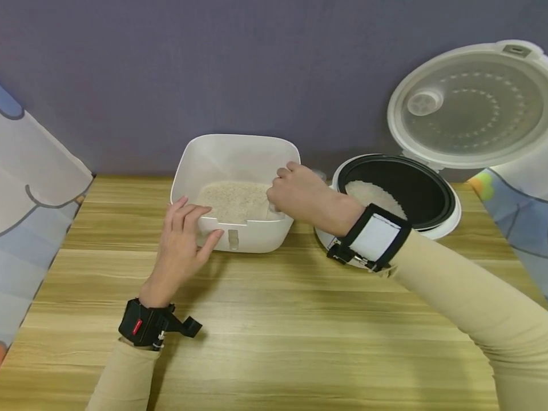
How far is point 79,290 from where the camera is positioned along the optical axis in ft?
1.529

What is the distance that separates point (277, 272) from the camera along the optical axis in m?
0.536

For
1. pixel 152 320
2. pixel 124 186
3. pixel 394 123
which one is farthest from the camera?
pixel 124 186

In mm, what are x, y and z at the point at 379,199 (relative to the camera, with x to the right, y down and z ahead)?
(211, -14, 552)

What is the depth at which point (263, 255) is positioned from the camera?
55.3cm

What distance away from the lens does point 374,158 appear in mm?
512

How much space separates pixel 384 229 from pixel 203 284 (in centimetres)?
37.0

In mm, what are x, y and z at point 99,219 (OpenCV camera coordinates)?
(-407, 36, 557)

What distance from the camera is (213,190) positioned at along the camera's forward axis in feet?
1.973

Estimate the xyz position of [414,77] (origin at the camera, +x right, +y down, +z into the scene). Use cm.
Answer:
(21.6, -22.1, 43.2)

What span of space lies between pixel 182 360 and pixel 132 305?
0.154 metres

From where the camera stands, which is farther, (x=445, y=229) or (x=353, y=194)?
(x=353, y=194)

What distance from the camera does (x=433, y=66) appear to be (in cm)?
41.0

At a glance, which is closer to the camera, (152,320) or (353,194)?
(152,320)

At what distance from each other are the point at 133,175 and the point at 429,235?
2.231 feet

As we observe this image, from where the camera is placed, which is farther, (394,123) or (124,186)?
(124,186)

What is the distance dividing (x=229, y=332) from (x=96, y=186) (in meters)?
0.516

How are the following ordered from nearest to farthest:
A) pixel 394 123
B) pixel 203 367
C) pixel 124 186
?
pixel 203 367
pixel 394 123
pixel 124 186

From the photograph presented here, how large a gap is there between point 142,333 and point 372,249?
0.329 metres

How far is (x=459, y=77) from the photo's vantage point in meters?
0.402

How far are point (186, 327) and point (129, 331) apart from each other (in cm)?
7.9

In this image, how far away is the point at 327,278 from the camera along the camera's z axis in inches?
21.07

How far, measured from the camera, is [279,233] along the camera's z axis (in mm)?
473
